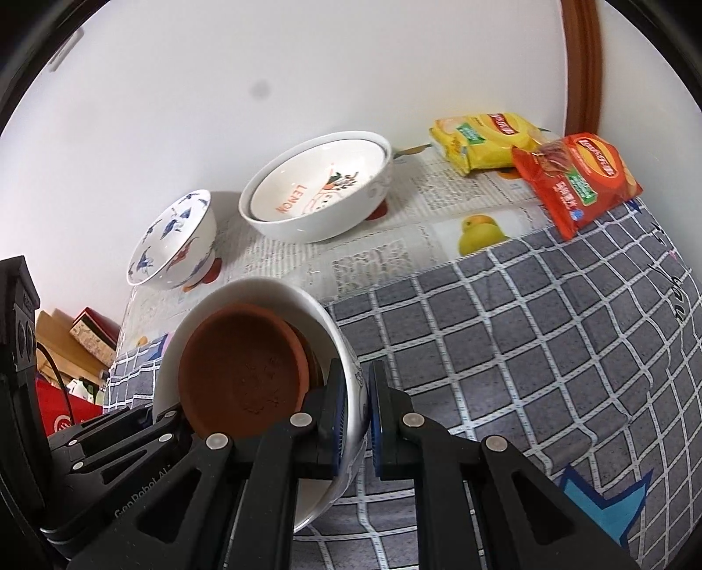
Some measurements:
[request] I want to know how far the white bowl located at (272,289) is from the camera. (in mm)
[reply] 126 millimetres
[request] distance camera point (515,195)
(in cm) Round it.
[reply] 28 centimetres
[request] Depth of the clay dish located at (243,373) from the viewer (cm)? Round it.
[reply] 13 centimetres
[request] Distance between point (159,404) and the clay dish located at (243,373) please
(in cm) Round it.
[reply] 6 centimetres
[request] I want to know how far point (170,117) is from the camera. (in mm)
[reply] 263 millimetres
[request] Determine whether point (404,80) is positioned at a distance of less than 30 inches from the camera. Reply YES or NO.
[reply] YES
